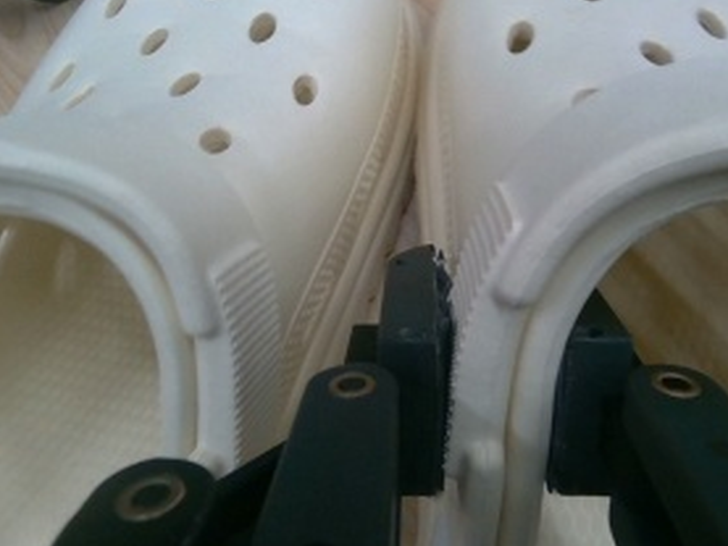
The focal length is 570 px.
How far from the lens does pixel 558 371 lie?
0.242 ft

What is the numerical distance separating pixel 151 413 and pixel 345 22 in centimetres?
11.2

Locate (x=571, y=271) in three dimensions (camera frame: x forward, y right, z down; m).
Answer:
(0.068, 0.026, 0.000)

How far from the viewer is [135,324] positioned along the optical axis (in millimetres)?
170

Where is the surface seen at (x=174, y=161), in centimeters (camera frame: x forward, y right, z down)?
(7.7, -2.4, -1.5)

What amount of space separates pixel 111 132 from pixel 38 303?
0.352 feet

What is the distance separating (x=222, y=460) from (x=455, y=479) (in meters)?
0.032

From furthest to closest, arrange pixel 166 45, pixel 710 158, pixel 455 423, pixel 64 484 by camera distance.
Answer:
pixel 64 484
pixel 166 45
pixel 455 423
pixel 710 158

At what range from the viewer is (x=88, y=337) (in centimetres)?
16.6

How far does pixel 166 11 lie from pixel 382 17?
5.1 centimetres

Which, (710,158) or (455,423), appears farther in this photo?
(455,423)

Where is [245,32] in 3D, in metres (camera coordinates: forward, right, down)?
(0.118, -0.024, -0.049)

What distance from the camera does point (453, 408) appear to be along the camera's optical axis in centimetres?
7.8

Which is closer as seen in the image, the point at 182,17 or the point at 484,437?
the point at 484,437

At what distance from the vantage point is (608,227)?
2.55 inches

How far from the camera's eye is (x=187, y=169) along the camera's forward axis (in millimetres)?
77

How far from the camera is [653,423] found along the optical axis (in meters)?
0.060

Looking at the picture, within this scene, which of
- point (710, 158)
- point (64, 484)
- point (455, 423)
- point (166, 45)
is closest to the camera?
point (710, 158)

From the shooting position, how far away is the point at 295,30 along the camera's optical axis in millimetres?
119

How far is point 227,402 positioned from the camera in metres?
0.076

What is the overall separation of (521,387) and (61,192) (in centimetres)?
6.3

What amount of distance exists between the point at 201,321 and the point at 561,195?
2.07 inches
